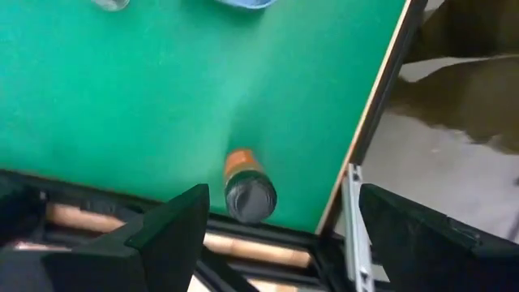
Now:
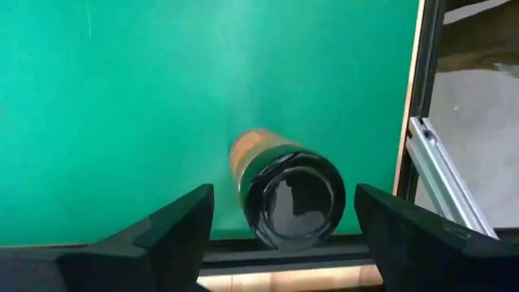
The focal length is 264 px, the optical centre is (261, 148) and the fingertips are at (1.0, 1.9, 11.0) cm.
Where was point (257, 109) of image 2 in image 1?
[250, 136]
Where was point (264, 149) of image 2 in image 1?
[243, 169]
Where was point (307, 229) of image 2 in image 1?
[253, 214]
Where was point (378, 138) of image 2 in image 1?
[324, 172]
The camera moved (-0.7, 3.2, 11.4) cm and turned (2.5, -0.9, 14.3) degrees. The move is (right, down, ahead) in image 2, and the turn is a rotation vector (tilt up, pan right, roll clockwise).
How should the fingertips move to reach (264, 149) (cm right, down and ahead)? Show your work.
In image 1: (243, 169)
Lens distortion: small
Without the rotation = (243, 169) rotated by (-2.5, 0.9, -14.3) degrees = (254, 184)
Parallax in y = 184 - 149 = 35 px
Pixels from centre = 184 - 148 = 36 px
Depth = (focal length * move down - pixels from centre * move ahead) / parallax = (264 * 3.2 - 36 * 11.4) / 35 = (844.8 - 410.4) / 35 = 434.4 / 35 = 12.4 cm
Right of the camera = (x - centre x) * depth / focal length = (264 - 261) * 12.4 / 264 = 0.1 cm
Down from the camera = (y - centre y) * depth / focal length = (149 - 148) * 12.4 / 264 = 0.0 cm
Offset = (right, down, depth) - fingertips = (0.1, 0.0, 12.4) - (1.0, 1.9, 11.0) = (-0.9, -1.9, 1.4) cm
Would closing now pinch that exact spot? no
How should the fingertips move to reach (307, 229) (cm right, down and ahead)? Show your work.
In image 1: (253, 214)
Lens distortion: small
Without the rotation = (253, 214) rotated by (-2.5, 0.9, -14.3) degrees = (275, 226)
Parallax in x = 275 - 307 = -32 px
Pixels from centre = 275 - 261 = 14 px
Depth = (focal length * move right - pixels from centre * move ahead) / parallax = (264 * (-0.7) - 14 * 11.4) / (-32) = (-184.8 - 159.6) / (-32) = -344.4 / (-32) = 10.8 cm
Right of the camera = (x - centre x) * depth / focal length = (307 - 261) * 10.8 / 264 = 1.9 cm
Down from the camera = (y - centre y) * depth / focal length = (229 - 148) * 10.8 / 264 = 3.3 cm
Offset = (right, down, depth) - fingertips = (1.9, 3.3, 10.8) - (1.0, 1.9, 11.0) = (0.9, 1.4, -0.2) cm
Would closing now pinch that exact spot? maybe
